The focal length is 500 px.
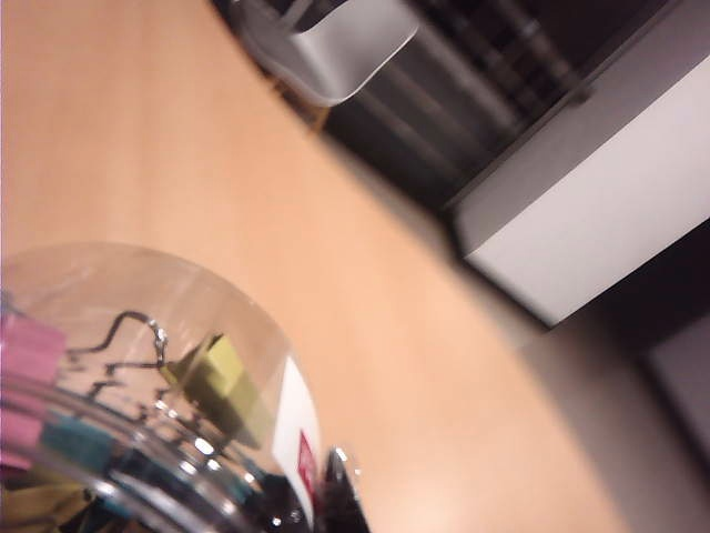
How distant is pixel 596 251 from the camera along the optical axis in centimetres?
328.2

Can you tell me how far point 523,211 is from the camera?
3060 millimetres

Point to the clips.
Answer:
[217,383]

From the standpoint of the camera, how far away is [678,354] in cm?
519.2

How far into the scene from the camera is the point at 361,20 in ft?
6.42

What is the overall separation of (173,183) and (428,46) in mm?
2911

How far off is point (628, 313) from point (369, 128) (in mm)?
4149

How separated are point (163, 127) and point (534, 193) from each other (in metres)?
2.92

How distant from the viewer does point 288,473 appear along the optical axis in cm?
8.5

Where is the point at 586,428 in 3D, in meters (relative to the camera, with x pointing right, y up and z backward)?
(1.375, -0.997, -3.102)

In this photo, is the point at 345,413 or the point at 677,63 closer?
the point at 345,413

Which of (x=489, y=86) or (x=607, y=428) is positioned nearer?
(x=489, y=86)

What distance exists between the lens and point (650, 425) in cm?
415.3

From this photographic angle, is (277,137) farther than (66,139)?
Yes

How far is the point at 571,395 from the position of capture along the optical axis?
327.6 centimetres

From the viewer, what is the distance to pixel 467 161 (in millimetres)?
3422

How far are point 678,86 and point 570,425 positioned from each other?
1925mm

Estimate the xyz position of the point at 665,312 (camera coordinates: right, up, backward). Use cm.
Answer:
(327.6, -51.4, -547.4)
